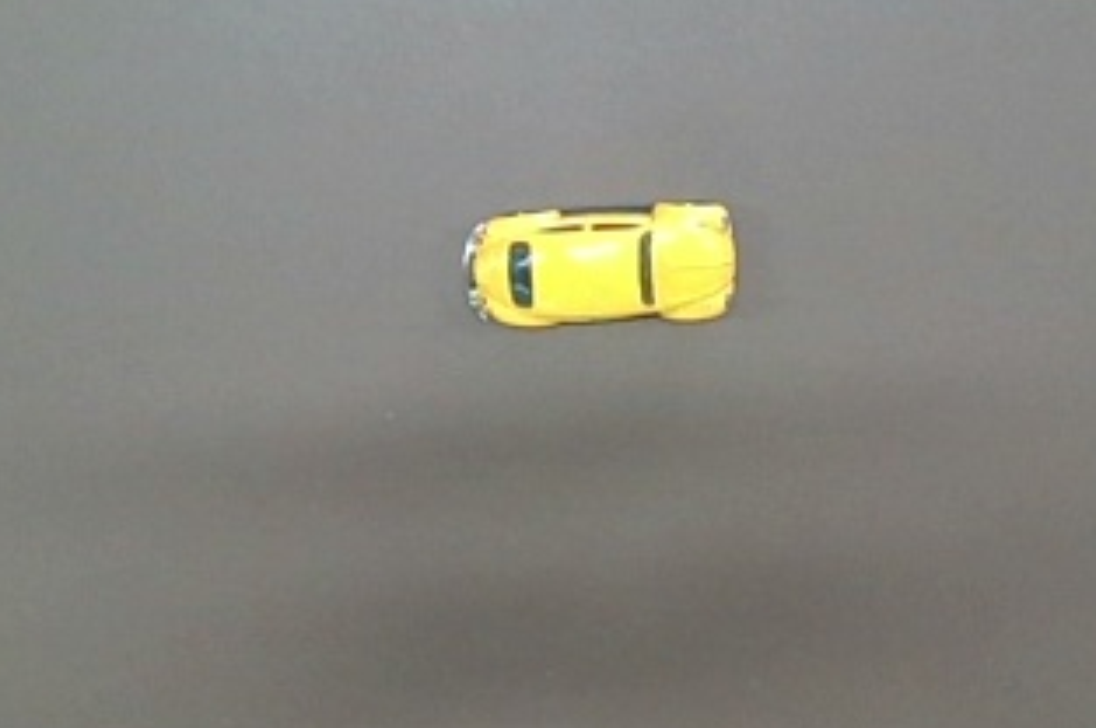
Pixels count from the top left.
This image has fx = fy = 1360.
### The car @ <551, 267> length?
about 107 mm

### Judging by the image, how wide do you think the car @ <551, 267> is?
about 45 mm

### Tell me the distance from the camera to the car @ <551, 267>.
about 530 mm

